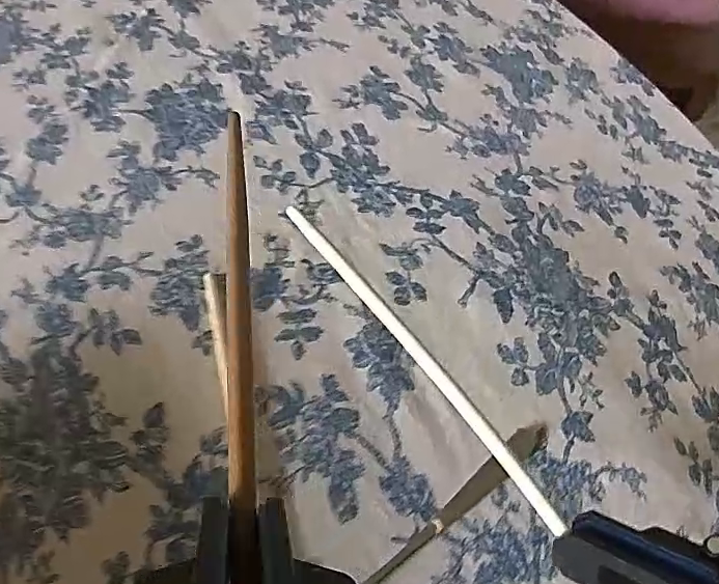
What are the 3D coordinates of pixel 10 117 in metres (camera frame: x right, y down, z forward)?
(-0.194, -0.105, 0.317)

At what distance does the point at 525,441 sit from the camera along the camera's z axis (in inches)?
9.58

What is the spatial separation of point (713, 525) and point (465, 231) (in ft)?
0.591

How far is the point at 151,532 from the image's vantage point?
0.650 feet

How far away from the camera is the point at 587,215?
33.6cm

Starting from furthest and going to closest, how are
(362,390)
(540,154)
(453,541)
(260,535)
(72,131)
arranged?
1. (540,154)
2. (72,131)
3. (362,390)
4. (453,541)
5. (260,535)

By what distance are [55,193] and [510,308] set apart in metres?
0.223

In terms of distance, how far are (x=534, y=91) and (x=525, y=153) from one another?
0.241 ft

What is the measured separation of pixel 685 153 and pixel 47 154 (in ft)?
1.330

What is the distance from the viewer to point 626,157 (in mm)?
380

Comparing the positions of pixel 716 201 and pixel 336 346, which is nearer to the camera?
pixel 336 346

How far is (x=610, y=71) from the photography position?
450 mm

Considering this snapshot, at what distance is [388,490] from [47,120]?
0.875 feet

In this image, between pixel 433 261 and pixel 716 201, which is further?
pixel 716 201

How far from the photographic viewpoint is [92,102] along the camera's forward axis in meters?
0.332

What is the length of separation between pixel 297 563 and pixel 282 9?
1.334 feet

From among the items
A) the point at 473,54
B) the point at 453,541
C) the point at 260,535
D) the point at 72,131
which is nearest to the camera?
the point at 260,535

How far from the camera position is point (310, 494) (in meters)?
0.217

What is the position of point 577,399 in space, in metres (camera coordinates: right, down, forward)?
(0.095, 0.044, 0.261)

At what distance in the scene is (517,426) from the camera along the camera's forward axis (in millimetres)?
248

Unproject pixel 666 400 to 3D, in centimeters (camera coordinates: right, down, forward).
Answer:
(14.5, 4.6, 27.0)

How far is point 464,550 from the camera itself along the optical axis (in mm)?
214

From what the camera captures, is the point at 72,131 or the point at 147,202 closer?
the point at 147,202
